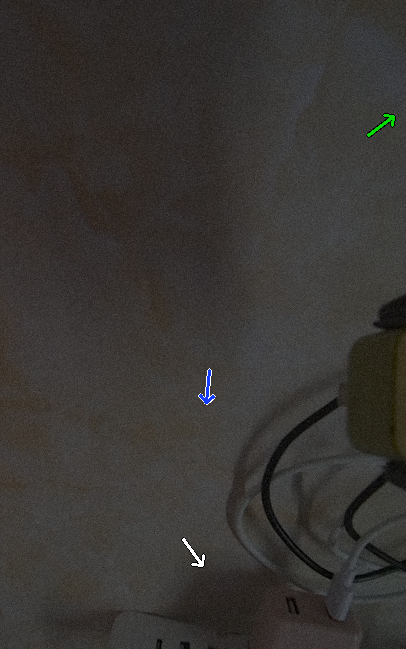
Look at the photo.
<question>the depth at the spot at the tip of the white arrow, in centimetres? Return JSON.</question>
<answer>{"value_cm": 20.9}</answer>
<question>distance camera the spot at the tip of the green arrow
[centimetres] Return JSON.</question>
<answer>{"value_cm": 14.2}</answer>
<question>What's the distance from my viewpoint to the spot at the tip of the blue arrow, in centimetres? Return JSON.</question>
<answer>{"value_cm": 17.2}</answer>
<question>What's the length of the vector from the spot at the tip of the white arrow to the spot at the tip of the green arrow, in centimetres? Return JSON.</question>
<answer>{"value_cm": 20.5}</answer>
